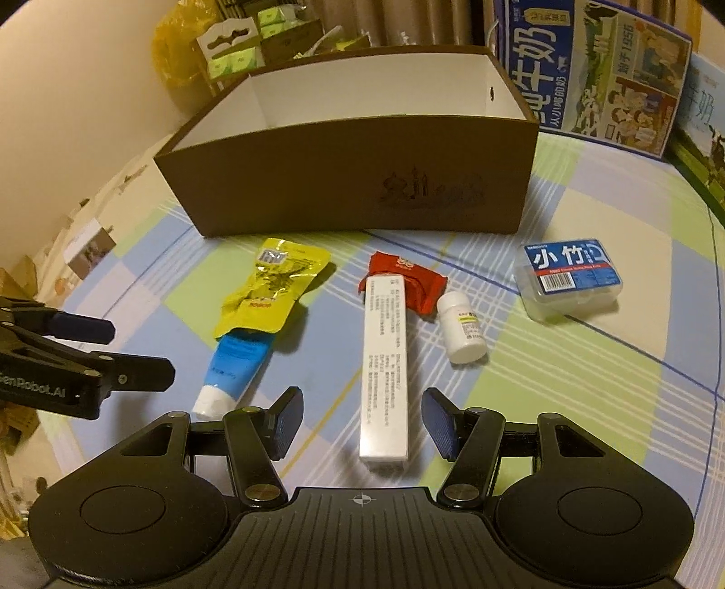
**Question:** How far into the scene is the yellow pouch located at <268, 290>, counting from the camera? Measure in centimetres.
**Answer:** From where the picture was taken, the yellow pouch located at <268, 290> is about 27.2 centimetres away.

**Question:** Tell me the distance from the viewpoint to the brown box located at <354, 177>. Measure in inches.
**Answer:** Measured from the camera, the brown box located at <354, 177> is 10.5 inches away.

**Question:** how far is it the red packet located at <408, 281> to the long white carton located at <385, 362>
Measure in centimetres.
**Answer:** The real-world distance between the red packet located at <408, 281> and the long white carton located at <385, 362> is approximately 7.9 centimetres.

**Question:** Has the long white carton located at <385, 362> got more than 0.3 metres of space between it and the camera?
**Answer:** No.

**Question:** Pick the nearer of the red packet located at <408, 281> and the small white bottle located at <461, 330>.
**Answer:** Of the red packet located at <408, 281> and the small white bottle located at <461, 330>, the shallower in depth is the small white bottle.

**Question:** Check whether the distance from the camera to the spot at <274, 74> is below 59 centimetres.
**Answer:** Yes.

